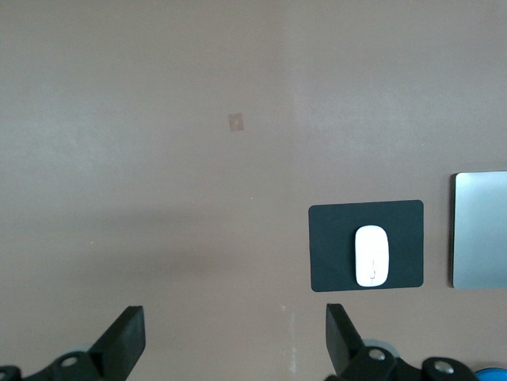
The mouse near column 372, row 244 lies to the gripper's right.
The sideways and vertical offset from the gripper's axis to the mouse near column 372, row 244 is 0.216 m to the right and 0.059 m down.
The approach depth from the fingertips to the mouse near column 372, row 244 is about 0.374 m.
